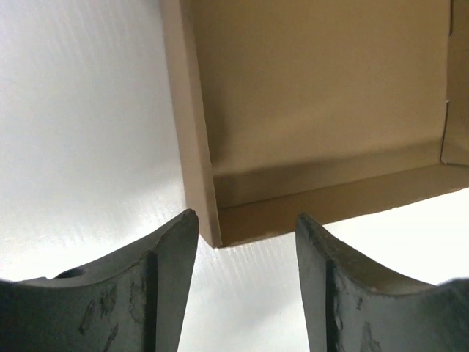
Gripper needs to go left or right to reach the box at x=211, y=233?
Left
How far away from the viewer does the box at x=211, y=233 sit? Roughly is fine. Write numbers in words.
Sixteen centimetres
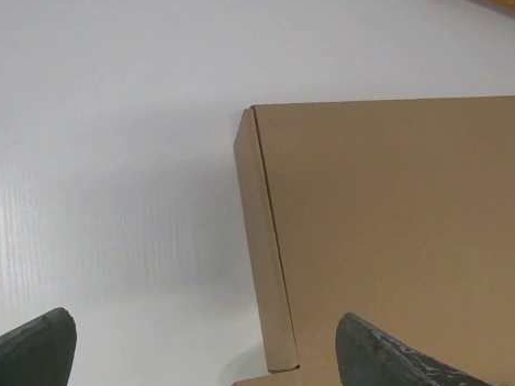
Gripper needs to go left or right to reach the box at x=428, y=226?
Right
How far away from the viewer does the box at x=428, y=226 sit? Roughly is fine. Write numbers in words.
Thirty-three centimetres
